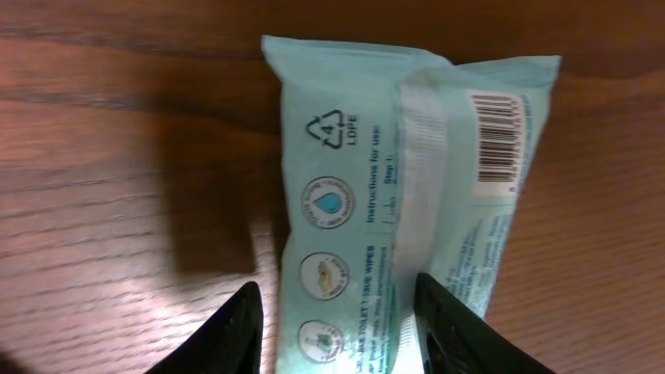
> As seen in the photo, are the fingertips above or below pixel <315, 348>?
above
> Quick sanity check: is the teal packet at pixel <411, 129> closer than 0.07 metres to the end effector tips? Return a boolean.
true
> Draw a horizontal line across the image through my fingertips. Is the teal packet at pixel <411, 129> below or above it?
above
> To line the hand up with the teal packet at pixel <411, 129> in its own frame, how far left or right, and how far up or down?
0.022 metres right and 0.048 metres up
